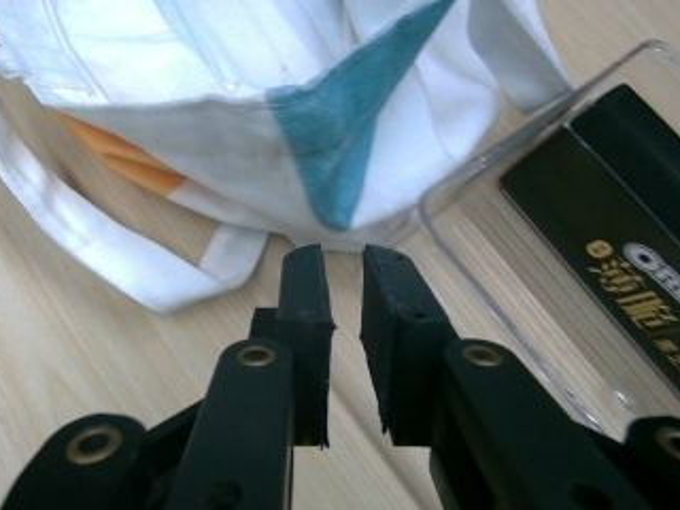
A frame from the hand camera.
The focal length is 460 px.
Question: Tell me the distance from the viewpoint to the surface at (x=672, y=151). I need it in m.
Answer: 0.209 meters

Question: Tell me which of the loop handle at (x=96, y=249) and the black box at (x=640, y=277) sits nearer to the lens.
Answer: the loop handle

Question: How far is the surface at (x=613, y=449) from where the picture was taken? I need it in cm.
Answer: 6.3 centimeters

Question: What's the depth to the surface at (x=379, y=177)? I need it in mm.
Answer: 169 millimeters

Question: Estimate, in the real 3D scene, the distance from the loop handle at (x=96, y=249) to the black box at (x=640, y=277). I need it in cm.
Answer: 23.8 centimeters

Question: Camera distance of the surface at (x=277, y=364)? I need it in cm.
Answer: 7.0 centimeters

